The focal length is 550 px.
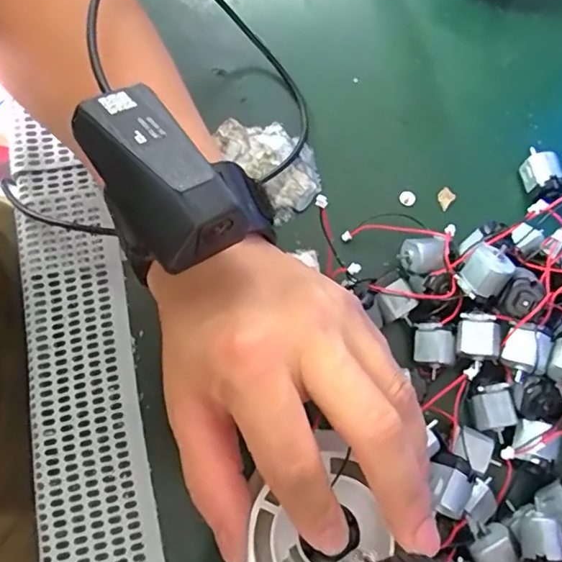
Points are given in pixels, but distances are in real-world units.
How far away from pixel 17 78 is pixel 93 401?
15.8 centimetres

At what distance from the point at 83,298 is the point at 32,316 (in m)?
0.025

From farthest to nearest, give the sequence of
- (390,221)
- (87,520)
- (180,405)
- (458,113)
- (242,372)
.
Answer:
(458,113), (390,221), (87,520), (180,405), (242,372)

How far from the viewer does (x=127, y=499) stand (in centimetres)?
25.8

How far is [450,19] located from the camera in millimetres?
330

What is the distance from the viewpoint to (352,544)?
18.6 cm

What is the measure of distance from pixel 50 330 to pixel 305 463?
172 millimetres

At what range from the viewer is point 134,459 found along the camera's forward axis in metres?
0.263

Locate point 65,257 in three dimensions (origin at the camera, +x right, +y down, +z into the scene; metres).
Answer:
(-0.111, -0.012, 0.287)

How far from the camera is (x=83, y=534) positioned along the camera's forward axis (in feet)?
0.831

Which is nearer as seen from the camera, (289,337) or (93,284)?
(289,337)

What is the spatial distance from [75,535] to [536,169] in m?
0.287

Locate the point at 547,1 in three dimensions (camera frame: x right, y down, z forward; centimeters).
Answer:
(16.3, -17.1, 32.8)

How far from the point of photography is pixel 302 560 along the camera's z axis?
7.24 inches

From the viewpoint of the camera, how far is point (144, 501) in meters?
0.258

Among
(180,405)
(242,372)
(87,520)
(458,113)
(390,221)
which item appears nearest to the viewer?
(242,372)

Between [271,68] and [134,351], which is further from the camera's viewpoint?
[271,68]

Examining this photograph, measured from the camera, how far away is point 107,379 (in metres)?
0.272

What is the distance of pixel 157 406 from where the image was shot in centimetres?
27.0

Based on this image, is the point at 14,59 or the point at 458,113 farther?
the point at 458,113

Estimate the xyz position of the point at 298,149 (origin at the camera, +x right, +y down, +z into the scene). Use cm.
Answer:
(1.0, -7.3, 30.4)

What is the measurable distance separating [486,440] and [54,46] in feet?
0.882

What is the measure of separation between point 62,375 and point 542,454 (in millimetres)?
226
